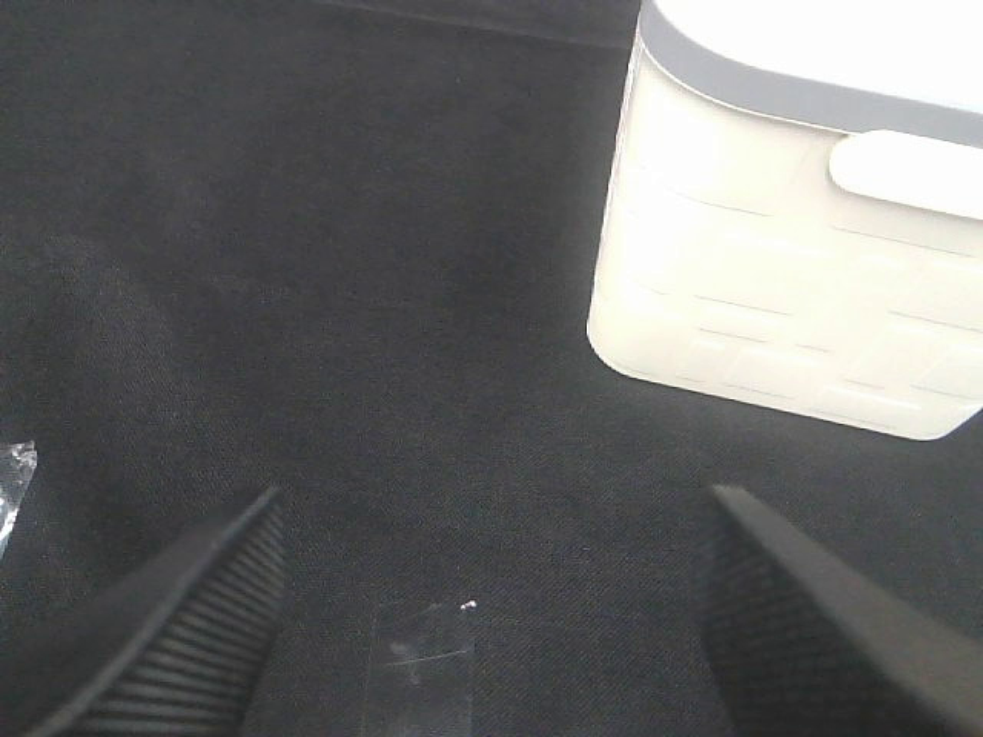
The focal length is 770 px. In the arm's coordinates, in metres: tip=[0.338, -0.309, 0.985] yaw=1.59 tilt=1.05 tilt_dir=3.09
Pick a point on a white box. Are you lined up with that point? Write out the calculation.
White box: pixel (797, 231)
Spot straight below the gripper: below the image
Gap right in the image: about 0.146 m
Gap up in the image: about 0.188 m
Image right, in the arm's axes = (cos(yaw), sin(yaw)) = (cos(1.59), sin(1.59)) = (-0.019, 1.000)
Image up, in the arm's axes = (-sin(yaw), cos(yaw)) = (-1.000, -0.019)
Move = gap right * image right + gap up * image up = 0.146 * (-0.019, 1.000) + 0.188 * (-1.000, -0.019) = (-0.191, 0.142) m
Goal = tip + move = (0.338, -0.309) + (-0.191, 0.142) = (0.147, -0.167) m
Distance to move = sqrt((-0.191)^2 + 0.142^2) = 0.238 m
Lined up (within 0.02 m)? 0.238 >= 0.02, so no
